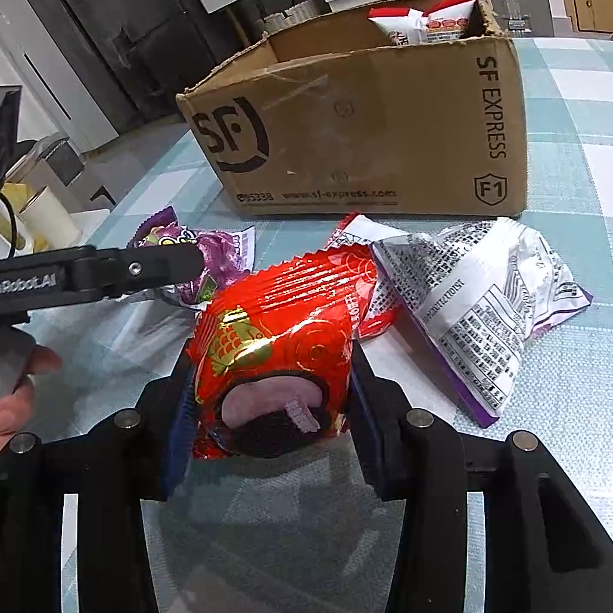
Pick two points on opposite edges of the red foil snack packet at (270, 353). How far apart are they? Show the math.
Real size: about 4.7 cm
Edge pixels: (192, 359), (351, 348)
Size in the image = sqrt((351 - 192)^2 + (359 - 348)^2) = 159 px
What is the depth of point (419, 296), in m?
0.128
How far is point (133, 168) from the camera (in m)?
2.174
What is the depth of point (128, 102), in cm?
240.5
